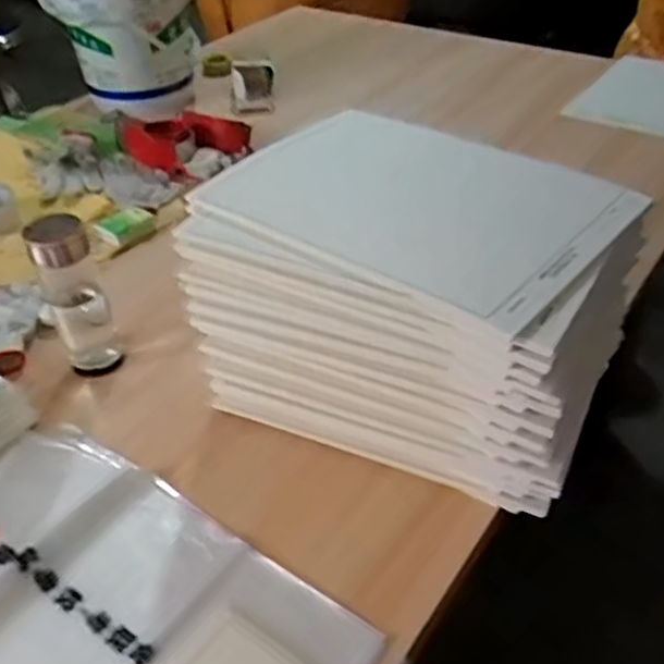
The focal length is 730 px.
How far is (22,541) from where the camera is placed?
27.74 inches

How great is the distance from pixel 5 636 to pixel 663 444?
144.3cm

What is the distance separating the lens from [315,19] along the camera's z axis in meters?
1.666

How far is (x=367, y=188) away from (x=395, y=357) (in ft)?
1.015

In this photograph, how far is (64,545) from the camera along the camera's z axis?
69.4cm

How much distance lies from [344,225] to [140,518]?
1.419 ft

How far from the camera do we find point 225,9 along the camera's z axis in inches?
93.71

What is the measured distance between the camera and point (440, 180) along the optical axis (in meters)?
0.829

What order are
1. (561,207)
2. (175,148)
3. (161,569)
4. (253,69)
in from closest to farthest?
(161,569) → (561,207) → (175,148) → (253,69)

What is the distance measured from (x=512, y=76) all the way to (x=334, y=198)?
28.84 inches

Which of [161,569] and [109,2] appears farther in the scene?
[109,2]

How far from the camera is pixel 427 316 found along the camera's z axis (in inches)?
23.12

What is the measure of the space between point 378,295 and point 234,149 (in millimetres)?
796

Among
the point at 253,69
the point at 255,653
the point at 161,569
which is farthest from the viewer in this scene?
the point at 253,69

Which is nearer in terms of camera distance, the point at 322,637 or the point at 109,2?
the point at 322,637

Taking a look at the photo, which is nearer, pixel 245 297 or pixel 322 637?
pixel 322 637

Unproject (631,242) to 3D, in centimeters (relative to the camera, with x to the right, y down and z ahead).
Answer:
(29.5, -8.8, 71.1)

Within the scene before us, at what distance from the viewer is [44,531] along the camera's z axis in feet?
2.326

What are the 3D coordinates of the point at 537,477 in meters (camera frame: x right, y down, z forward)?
(0.184, 0.130, 0.640)

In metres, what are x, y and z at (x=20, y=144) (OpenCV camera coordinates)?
(-0.520, -0.313, 1.261)

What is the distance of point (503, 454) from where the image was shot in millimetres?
641

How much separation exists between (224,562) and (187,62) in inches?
42.69

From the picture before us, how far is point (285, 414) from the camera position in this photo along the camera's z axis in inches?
30.00
